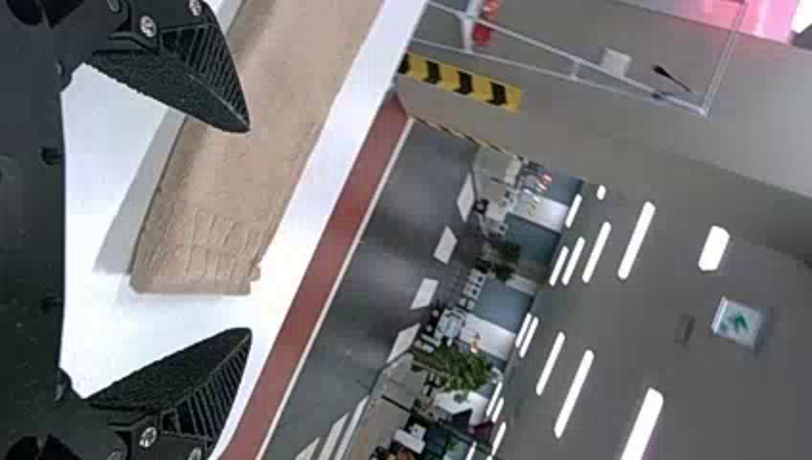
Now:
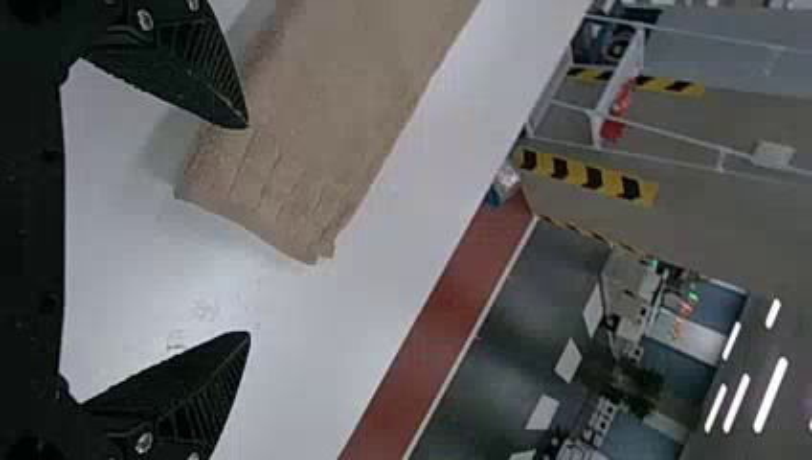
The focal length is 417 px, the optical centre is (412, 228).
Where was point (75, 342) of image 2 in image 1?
out of view
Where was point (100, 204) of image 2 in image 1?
out of view
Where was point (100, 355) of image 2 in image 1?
out of view
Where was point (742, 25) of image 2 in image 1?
out of view
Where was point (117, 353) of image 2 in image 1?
out of view
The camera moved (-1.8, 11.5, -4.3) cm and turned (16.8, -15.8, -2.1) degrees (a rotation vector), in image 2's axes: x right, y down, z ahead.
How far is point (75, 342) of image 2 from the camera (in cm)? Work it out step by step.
In image 1: out of view, so can't triangulate
Depth by eye ≈ 26.0 cm
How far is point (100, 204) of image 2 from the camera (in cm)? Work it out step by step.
In image 1: out of view, so can't triangulate
Depth by eye ≈ 24.9 cm
